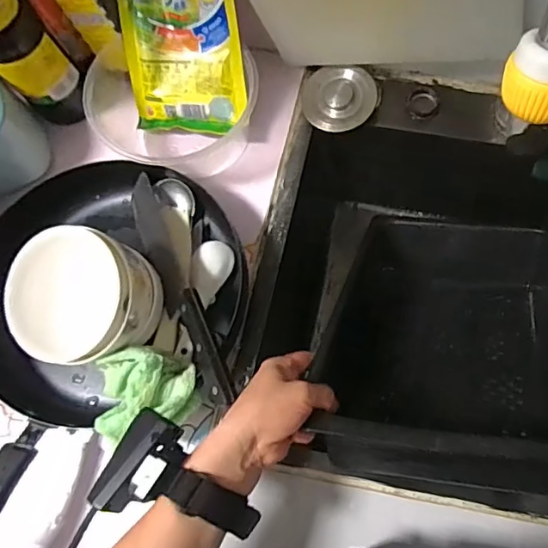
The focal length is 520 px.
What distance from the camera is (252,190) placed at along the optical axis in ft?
1.878

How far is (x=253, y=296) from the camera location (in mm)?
542

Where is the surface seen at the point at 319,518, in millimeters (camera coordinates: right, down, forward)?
(44, 222, 462)

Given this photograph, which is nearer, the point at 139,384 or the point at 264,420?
the point at 264,420

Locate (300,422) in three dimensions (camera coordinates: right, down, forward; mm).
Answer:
(23, 114, 394)

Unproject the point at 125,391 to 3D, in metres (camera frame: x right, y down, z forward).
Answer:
(-0.119, 0.100, 0.467)

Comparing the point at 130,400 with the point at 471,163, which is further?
the point at 471,163

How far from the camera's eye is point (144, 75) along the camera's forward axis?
578 mm

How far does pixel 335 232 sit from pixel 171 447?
41.4cm

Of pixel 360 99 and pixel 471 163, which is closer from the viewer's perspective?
pixel 360 99

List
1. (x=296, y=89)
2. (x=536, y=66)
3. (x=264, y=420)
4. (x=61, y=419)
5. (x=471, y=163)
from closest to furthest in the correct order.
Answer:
(x=536, y=66) < (x=264, y=420) < (x=61, y=419) < (x=296, y=89) < (x=471, y=163)

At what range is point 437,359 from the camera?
1.756 feet

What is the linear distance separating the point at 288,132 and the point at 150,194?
0.161m

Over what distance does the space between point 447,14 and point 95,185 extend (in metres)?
0.421

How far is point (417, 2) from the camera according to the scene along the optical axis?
0.520 meters

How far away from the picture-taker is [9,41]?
0.537 metres

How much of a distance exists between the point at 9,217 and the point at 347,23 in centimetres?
38.9

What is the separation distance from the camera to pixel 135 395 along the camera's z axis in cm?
45.9

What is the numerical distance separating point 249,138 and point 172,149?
0.297ft

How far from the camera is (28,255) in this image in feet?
1.625

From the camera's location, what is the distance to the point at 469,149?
0.697 m

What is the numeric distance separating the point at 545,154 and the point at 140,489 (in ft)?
1.602

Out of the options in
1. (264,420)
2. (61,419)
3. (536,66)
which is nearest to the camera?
(536,66)
